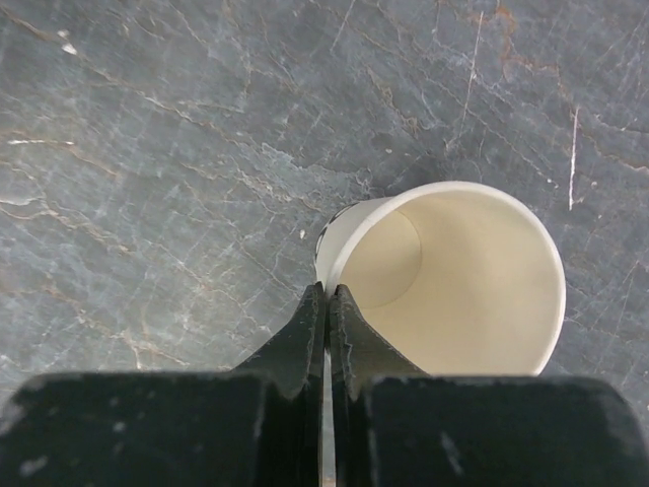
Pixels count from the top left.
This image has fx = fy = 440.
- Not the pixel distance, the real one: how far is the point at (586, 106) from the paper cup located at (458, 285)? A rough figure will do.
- 7 inches
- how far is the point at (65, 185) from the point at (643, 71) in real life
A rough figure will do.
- 14 inches
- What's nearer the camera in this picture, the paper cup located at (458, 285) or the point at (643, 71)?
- the paper cup located at (458, 285)
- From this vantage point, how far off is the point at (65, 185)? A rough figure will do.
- 10 inches
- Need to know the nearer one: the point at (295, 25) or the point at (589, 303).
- the point at (295, 25)
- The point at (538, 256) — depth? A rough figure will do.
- 6 inches
